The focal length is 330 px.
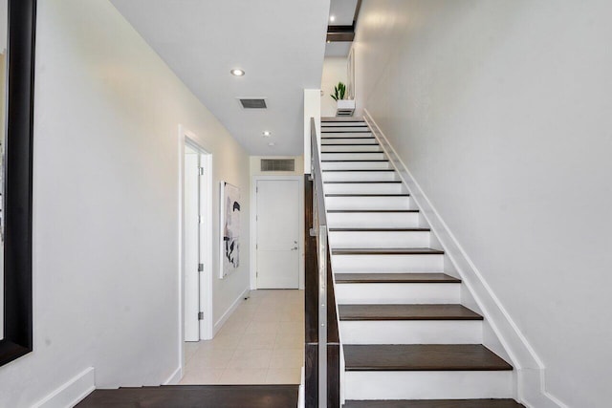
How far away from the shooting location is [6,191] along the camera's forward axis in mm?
1116

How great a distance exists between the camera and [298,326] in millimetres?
4059

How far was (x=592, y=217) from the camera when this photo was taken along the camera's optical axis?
1.21 m

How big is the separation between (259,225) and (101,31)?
4.62m

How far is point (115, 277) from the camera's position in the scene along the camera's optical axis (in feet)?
5.88

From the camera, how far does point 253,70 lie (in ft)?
8.27

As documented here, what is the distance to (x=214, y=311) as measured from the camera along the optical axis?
12.6 feet

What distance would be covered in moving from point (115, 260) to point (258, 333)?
2.42 metres

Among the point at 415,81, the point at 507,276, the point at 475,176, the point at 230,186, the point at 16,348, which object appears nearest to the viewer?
the point at 16,348

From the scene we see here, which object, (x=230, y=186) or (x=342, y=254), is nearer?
(x=342, y=254)

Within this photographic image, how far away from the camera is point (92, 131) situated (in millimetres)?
1609

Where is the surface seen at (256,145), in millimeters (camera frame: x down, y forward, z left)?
(-937, 5285, 791)

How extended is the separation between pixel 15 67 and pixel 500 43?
7.14 ft

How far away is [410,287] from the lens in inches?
87.5

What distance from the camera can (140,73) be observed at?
81.8 inches

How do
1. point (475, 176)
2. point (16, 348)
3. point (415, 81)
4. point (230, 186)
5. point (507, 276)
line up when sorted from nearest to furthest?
point (16, 348)
point (507, 276)
point (475, 176)
point (415, 81)
point (230, 186)

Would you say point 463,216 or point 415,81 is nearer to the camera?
point 463,216

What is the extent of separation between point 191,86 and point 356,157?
211cm

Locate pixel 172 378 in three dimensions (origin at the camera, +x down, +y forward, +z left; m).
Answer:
(1.39, 2.61, 1.06)

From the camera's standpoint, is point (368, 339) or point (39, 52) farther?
point (368, 339)

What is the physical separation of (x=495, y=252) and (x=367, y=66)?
4.34 meters

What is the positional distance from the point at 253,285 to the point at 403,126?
13.1ft

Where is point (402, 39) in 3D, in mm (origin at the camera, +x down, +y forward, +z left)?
(-1803, 3607, -1053)
